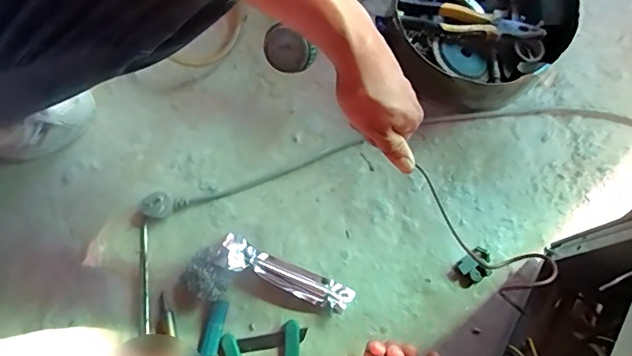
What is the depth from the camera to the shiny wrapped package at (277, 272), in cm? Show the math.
Opposite edges: (220, 245), (349, 303)
Real span parallel to the image plane: about 17.9 cm
Span in pixels = sqrt((349 - 220)^2 + (303 - 245)^2) = 141 px
Focal length: about 490 px
Depth = focal length * real span / span in pixels = 490 * 17.9 / 141 = 62.2 cm
